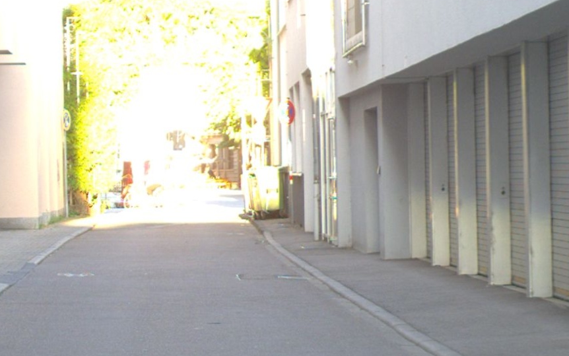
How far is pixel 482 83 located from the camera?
2836 centimetres

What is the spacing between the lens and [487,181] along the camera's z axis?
92.9 ft

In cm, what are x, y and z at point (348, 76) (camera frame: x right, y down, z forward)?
(118, -185, 4162)

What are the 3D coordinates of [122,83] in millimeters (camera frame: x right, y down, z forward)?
(-4883, -2821, 68240)

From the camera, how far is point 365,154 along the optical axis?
1548 inches

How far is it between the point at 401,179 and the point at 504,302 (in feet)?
36.6

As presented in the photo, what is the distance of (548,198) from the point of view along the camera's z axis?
22961 mm

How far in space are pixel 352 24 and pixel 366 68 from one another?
333 centimetres

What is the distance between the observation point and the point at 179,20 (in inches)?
2688

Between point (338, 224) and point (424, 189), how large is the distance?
31.6ft

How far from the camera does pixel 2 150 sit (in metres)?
48.2

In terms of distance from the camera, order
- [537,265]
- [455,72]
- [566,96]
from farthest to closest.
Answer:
[455,72]
[537,265]
[566,96]

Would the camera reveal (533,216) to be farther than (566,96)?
Yes

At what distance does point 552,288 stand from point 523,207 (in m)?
2.83

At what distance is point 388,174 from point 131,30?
106 ft

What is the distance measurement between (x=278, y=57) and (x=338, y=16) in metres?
25.3

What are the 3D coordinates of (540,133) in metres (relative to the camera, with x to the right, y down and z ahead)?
(2.90, -0.49, 25.51)

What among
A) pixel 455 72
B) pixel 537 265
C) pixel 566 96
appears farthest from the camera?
pixel 455 72

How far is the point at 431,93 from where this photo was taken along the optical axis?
3369 cm

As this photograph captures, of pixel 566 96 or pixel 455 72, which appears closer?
pixel 566 96

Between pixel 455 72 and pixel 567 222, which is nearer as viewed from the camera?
pixel 567 222

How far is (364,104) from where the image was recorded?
129ft

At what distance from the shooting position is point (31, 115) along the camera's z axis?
5243 cm
